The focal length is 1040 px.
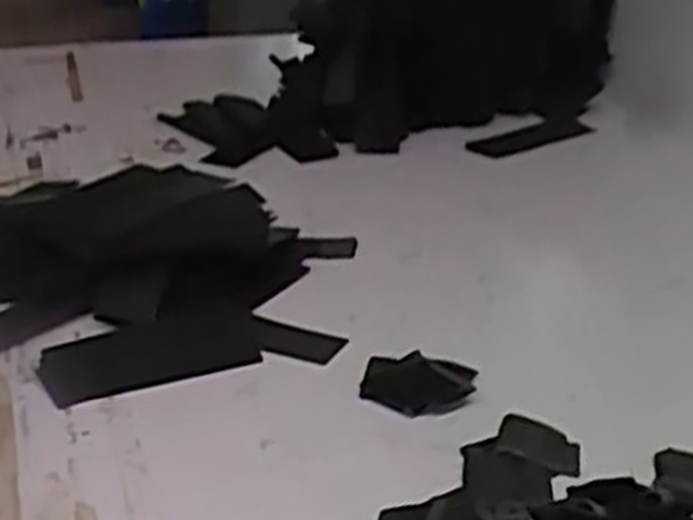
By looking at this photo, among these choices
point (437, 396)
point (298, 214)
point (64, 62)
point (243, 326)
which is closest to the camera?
point (437, 396)

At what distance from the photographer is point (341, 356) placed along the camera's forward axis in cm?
80.0

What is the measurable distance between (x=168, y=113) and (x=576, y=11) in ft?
1.88

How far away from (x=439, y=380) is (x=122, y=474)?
22.9 cm

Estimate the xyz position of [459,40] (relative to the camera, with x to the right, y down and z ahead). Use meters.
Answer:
(0.142, -0.274, 1.301)

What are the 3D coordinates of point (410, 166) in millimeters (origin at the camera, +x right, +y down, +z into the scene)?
(75, -108, 1209)

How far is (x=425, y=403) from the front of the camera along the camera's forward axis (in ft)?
2.38

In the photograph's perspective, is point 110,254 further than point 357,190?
No

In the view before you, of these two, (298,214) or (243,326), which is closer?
(243,326)

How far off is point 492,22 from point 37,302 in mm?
733

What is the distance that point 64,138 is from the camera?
1.39 metres

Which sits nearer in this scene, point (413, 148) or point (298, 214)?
point (298, 214)

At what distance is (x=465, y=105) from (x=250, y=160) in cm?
28.7

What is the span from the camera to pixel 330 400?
2.431 feet

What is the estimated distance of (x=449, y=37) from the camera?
1.29m

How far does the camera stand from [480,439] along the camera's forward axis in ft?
2.24

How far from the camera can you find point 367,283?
0.94 m

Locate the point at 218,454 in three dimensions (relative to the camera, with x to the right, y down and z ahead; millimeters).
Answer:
(-84, 127, 682)

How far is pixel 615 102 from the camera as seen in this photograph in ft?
4.62

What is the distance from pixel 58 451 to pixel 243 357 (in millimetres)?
166

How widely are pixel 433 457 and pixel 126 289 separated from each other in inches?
13.09

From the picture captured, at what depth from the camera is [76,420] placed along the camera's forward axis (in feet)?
2.36

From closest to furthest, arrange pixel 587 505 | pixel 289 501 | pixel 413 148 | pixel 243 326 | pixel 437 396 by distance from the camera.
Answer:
pixel 587 505, pixel 289 501, pixel 437 396, pixel 243 326, pixel 413 148
